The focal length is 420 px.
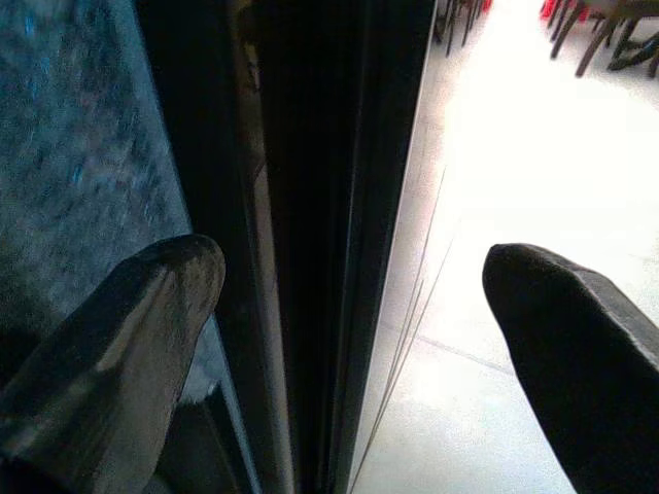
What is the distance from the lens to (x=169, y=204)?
118mm

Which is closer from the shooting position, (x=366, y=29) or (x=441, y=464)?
(x=366, y=29)

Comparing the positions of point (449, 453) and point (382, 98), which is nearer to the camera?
point (382, 98)

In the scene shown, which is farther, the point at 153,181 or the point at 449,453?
the point at 449,453

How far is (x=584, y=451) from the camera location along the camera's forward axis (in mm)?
68

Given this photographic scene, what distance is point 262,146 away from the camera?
106 mm

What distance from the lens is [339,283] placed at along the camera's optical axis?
15.8 cm

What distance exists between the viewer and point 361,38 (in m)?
0.101

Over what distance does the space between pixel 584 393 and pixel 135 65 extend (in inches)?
4.29

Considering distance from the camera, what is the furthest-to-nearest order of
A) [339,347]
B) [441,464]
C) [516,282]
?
[441,464]
[339,347]
[516,282]

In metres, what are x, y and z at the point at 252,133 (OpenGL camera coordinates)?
(-0.019, 0.027, -0.102)

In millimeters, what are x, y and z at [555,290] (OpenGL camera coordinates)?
(42, -9, -77)

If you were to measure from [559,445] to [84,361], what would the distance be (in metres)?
0.079

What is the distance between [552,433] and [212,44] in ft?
0.331

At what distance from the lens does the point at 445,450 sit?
2.624 ft

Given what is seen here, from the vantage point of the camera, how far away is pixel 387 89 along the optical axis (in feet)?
0.357

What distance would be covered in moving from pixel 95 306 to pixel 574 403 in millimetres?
79

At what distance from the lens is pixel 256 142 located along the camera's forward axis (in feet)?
0.343

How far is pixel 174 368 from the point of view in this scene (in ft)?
0.248

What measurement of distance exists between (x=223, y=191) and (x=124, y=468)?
0.068m

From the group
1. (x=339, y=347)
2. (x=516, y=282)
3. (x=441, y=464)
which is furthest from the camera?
(x=441, y=464)

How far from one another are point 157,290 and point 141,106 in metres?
0.053

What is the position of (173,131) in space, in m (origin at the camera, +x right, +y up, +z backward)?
(-0.038, 0.027, -0.101)
